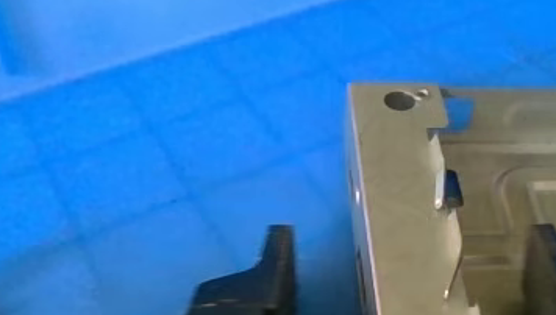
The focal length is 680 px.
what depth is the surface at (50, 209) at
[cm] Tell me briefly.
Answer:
The surface at (50, 209) is at a depth of 22.7 cm.
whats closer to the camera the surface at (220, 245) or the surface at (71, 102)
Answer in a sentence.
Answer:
In the comparison between the surface at (220, 245) and the surface at (71, 102), the closer to the camera is the surface at (220, 245).
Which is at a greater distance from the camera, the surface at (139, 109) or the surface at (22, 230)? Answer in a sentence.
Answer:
Checking the surface at (139, 109) against the surface at (22, 230), the farther from the camera turns out to be the surface at (139, 109).
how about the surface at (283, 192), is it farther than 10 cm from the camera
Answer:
yes
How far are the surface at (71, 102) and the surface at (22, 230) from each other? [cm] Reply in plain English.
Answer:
Straight-line distance, the surface at (71, 102) to the surface at (22, 230): 6.1 cm.
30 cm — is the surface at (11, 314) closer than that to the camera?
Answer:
yes
